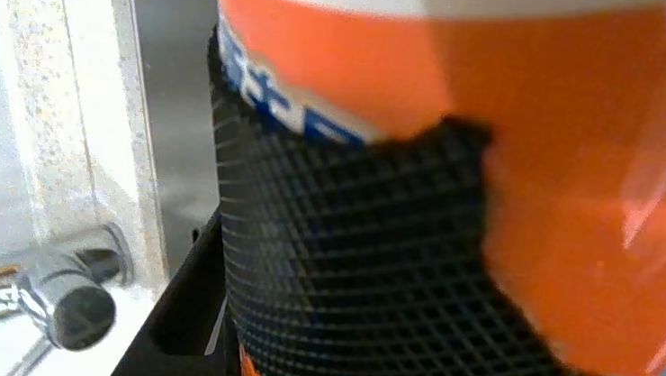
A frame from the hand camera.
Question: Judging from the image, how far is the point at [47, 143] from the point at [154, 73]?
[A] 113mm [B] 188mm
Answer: [A]

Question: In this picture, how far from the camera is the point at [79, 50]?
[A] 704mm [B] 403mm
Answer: [B]

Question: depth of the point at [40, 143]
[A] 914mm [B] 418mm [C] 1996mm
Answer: [B]

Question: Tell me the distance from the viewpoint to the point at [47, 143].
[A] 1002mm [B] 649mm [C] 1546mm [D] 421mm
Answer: [D]

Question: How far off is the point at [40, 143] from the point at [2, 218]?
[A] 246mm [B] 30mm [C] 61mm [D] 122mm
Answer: [C]

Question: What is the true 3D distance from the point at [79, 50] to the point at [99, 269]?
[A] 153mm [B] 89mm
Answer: [A]

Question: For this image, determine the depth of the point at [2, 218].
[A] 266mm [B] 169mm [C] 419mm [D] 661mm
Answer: [C]

